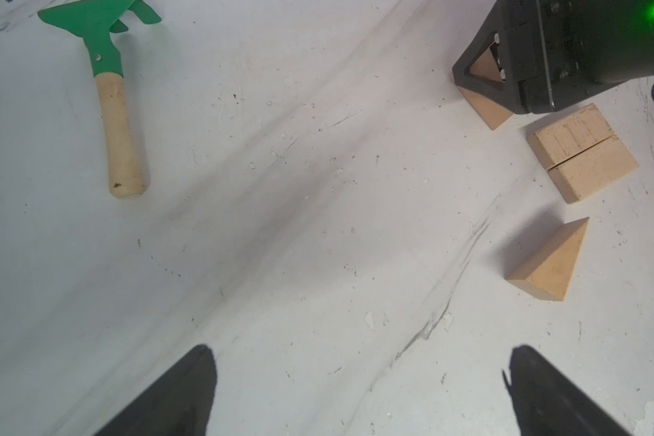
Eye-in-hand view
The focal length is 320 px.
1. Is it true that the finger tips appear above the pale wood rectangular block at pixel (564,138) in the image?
No.
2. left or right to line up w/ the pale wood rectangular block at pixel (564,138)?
Right.
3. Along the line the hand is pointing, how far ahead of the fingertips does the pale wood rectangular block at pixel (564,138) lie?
Approximately 17.7 cm.
